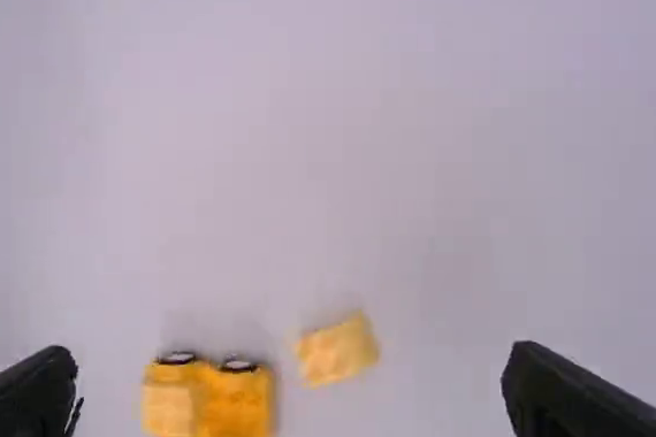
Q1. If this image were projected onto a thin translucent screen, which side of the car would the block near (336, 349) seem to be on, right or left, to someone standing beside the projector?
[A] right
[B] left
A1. A

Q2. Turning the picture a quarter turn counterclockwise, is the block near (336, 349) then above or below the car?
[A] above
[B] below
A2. A

